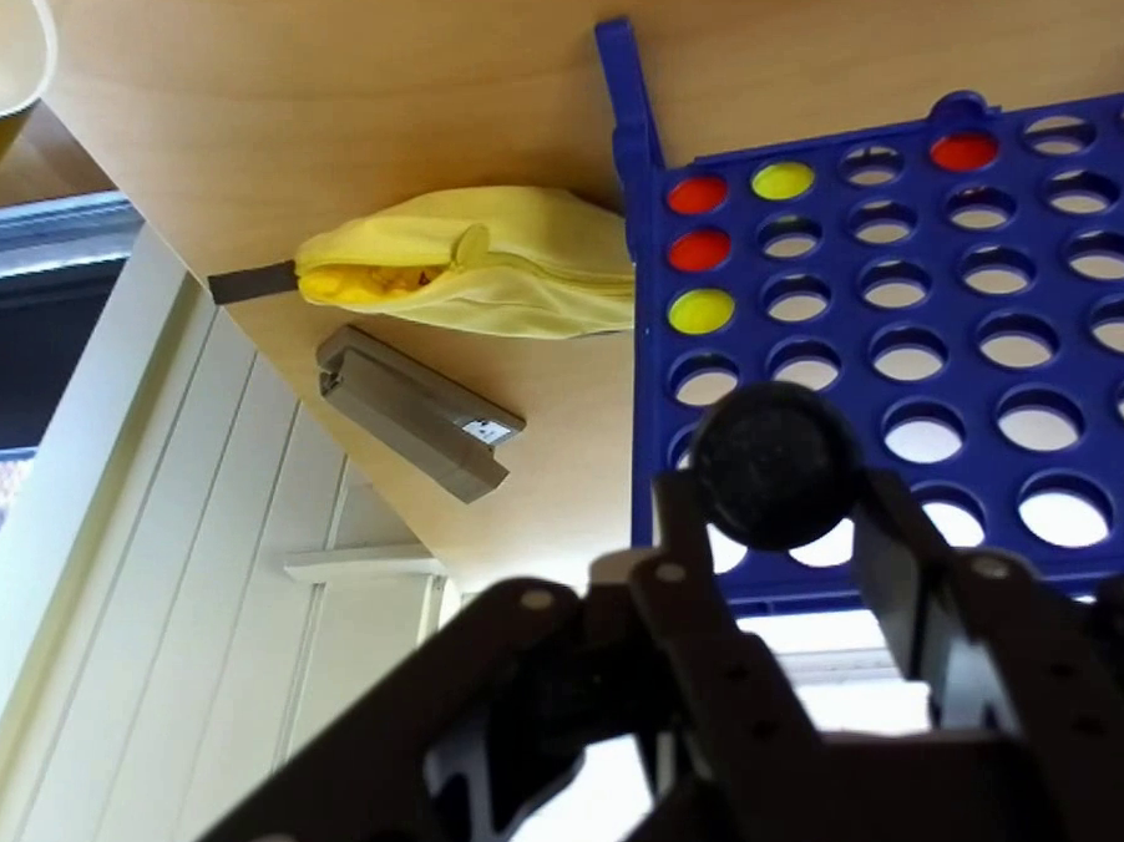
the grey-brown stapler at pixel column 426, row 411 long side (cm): 13.4
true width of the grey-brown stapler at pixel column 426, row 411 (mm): 56
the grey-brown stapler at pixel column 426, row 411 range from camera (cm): 57.4
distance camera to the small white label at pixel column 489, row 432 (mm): 611
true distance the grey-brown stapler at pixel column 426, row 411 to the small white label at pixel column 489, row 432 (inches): 2.1
